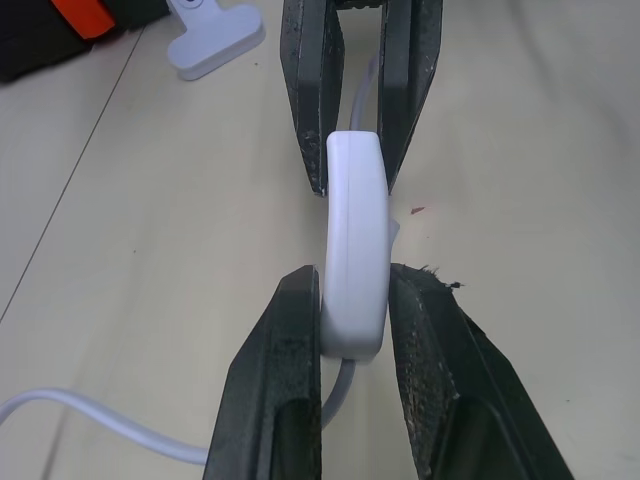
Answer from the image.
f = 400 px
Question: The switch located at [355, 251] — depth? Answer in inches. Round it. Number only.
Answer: 3

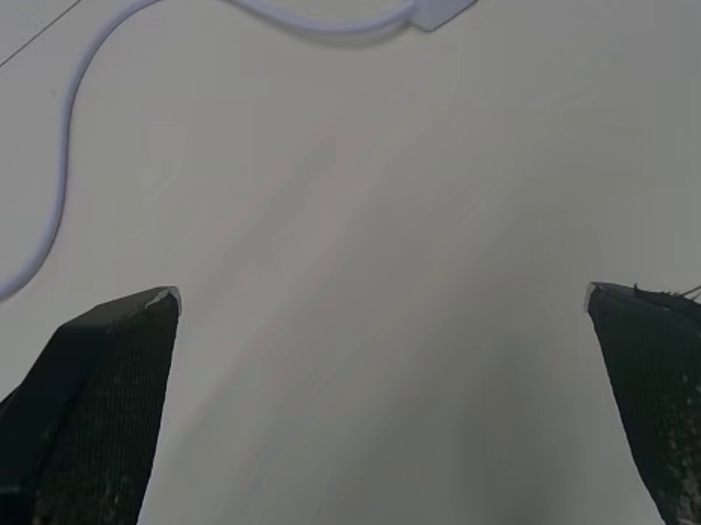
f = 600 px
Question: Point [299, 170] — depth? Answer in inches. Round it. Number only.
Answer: 9

